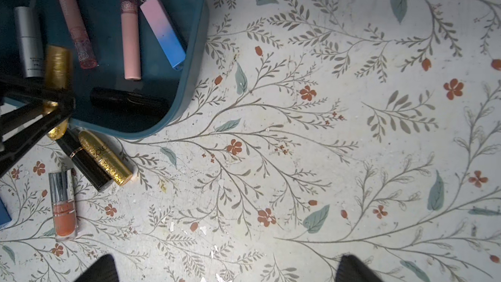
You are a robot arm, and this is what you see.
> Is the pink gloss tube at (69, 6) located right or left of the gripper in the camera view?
left
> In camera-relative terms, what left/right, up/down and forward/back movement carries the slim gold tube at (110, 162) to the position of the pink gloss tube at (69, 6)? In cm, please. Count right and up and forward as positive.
-4.1, 15.7, -0.4
